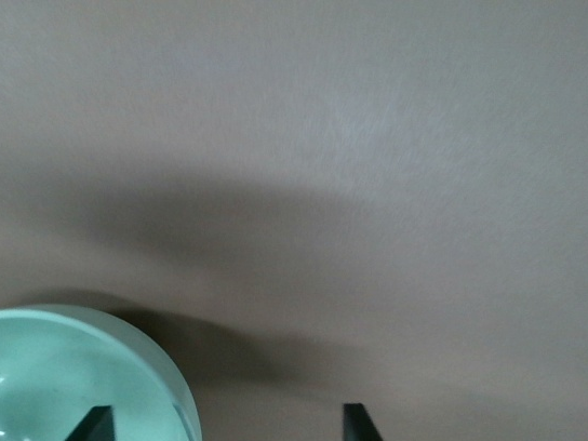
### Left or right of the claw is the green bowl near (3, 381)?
left

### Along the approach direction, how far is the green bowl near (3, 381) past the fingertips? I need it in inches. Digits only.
1.8

